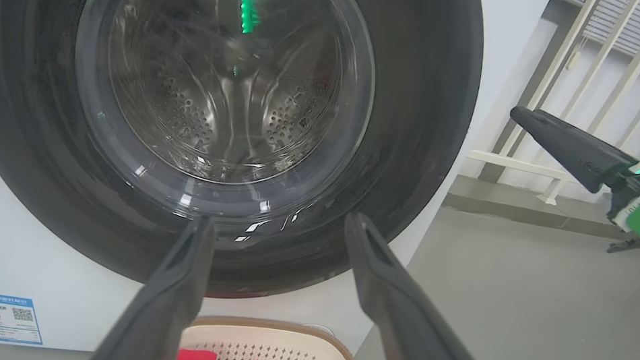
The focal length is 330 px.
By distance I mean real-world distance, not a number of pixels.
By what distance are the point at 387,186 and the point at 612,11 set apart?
157.8 centimetres

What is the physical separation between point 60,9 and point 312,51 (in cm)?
23.8

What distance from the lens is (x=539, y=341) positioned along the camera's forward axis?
870 mm

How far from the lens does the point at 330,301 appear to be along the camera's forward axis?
51.4 centimetres

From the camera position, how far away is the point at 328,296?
507 mm

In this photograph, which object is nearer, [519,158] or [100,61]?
[100,61]

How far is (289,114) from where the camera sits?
1.280 feet

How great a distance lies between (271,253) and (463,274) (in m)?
0.823

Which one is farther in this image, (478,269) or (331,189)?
(478,269)

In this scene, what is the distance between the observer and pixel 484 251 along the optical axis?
1208 mm

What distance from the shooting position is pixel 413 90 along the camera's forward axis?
0.336 metres

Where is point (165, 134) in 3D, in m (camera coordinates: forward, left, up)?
(0.381, 0.189, 0.055)

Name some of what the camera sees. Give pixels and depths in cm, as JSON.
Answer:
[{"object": "washing machine door", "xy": [16, 102], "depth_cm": 26.2}]

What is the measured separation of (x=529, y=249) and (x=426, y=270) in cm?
56.6

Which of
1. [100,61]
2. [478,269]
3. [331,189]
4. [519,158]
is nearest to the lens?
[100,61]

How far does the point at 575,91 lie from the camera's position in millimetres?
1502

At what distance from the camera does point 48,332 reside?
0.443 m

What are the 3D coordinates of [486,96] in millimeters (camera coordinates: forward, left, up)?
(402, -191, 97)
